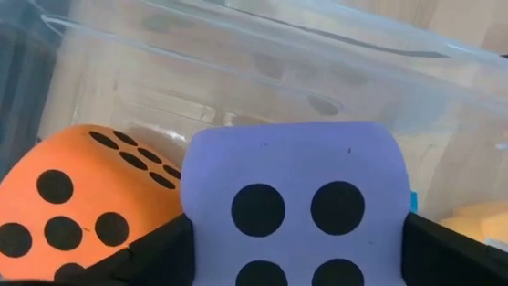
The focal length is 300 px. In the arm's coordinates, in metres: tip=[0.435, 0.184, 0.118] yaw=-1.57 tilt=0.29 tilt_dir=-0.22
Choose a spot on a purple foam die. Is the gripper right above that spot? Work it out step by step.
Purple foam die: at (292, 239)
Spot straight below the gripper: (295, 219)
Gap right in the image ≈ -0.003 m
Gap up in the image ≈ -0.003 m
Image right, in the arm's axes = (cos(yaw), sin(yaw)) = (cos(-1.57), sin(-1.57)) = (0.001, -1.000)
Image up, in the arm's axes = (-sin(yaw), cos(yaw)) = (1.000, 0.001)
Move = gap right × image right + gap up × image up = -0.003 × (0.001, -1.000) + (-0.003) × (1.000, 0.001) = (-0.003, 0.003) m
New position = tip + move = (0.435, 0.184) + (-0.003, 0.003) = (0.432, 0.187) m
Distance to move = √((-0.003)² + 0.003²) = 0.004 m
Lined up (within 0.02 m)? 0.004 < 0.02, so yes
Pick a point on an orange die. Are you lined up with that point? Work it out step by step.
Orange die: at (74, 215)
Spot straight below the gripper: (295, 219)
Gap right in the image ≈ -0.099 m
Gap up in the image ≈ -0.004 m
Image right, in the arm's axes = (cos(yaw), sin(yaw)) = (cos(-1.57), sin(-1.57)) = (0.001, -1.000)
Image up, in the arm's axes = (-sin(yaw), cos(yaw)) = (1.000, 0.001)
Move = gap right × image right + gap up × image up = -0.099 × (0.001, -1.000) + (-0.004) × (1.000, 0.001) = (-0.004, 0.099) m
New position = tip + move = (0.435, 0.184) + (-0.004, 0.099) = (0.431, 0.283) m
Distance to move = √((-0.004)² + 0.099²) = 0.099 m
Lined up (within 0.02 m)? 0.099 ≥ 0.02, so no
